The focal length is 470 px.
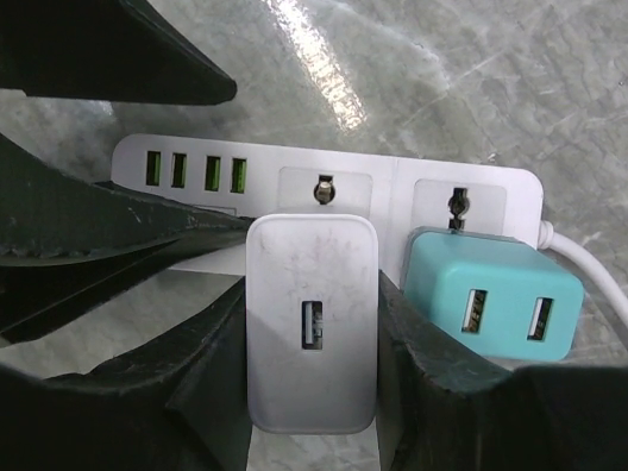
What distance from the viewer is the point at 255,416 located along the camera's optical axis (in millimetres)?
115

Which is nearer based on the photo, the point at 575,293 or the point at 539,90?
the point at 575,293

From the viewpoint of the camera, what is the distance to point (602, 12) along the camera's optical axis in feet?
0.619

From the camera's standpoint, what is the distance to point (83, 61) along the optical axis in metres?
0.144

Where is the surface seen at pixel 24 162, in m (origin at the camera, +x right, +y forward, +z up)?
(-0.048, 0.078, 0.012)

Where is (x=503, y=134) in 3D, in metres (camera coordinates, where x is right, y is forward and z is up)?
(0.081, 0.195, 0.043)

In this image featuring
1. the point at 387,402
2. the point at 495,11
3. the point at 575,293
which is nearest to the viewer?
the point at 387,402

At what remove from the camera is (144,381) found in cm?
6.5

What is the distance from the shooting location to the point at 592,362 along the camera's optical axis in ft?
0.669

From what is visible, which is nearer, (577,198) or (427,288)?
(427,288)

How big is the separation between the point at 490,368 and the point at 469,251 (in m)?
0.061

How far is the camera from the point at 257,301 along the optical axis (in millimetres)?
113

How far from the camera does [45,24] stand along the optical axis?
12.9cm

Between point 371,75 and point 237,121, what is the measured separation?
0.060 metres

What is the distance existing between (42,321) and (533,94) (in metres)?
0.198

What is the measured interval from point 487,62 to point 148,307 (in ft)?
0.590

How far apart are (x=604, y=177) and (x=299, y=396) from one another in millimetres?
166

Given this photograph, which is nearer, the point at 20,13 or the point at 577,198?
the point at 20,13

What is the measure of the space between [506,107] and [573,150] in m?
0.035

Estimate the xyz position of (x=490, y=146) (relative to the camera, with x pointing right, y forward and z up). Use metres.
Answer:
(0.076, 0.196, 0.038)

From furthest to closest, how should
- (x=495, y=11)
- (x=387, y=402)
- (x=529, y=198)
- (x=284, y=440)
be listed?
1. (x=284, y=440)
2. (x=495, y=11)
3. (x=529, y=198)
4. (x=387, y=402)

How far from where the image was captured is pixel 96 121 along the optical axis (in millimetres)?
201

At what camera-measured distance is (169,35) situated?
5.65 inches
